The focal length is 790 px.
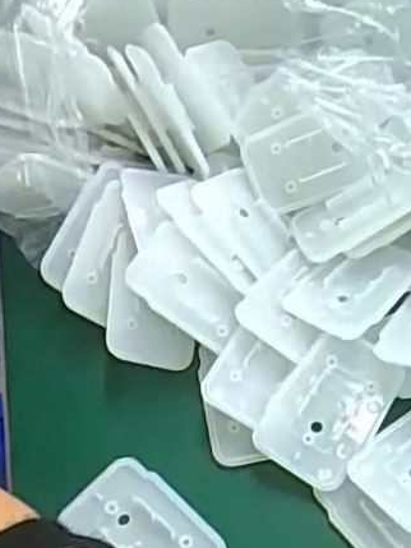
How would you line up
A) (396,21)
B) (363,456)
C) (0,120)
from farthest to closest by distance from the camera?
(0,120), (396,21), (363,456)

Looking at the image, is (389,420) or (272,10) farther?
(272,10)

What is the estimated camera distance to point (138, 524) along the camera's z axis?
1.095 ft

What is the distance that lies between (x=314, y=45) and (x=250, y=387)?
0.558 feet

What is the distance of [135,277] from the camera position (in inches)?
14.03

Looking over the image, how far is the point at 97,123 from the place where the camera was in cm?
41.9

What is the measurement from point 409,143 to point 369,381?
12.1 cm

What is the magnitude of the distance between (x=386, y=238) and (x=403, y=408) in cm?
8.2

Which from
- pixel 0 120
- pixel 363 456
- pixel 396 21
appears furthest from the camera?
pixel 0 120

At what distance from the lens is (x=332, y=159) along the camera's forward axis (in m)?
0.390

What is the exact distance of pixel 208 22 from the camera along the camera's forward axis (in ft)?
1.396

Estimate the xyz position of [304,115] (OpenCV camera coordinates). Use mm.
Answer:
(49, -76, 388)

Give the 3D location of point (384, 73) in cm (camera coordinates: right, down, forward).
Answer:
(8.6, -9.5, 38.0)

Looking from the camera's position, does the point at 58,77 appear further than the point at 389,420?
Yes

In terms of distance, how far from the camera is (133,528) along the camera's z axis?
33.3cm

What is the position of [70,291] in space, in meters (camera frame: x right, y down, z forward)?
(-0.064, 0.009, 0.387)

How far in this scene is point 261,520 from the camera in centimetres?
32.4

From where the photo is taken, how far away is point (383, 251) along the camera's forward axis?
0.376m

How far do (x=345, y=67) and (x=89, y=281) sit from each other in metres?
0.160

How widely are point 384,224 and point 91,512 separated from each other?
0.610 feet

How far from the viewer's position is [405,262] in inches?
14.63
